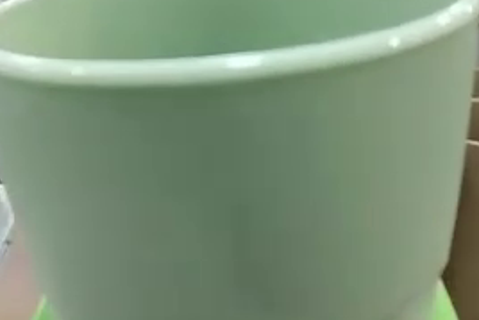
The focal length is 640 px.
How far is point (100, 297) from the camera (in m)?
0.07
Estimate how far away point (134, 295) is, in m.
0.07
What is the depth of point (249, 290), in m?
0.07
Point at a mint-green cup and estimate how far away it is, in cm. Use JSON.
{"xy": [229, 134], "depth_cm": 6.0}
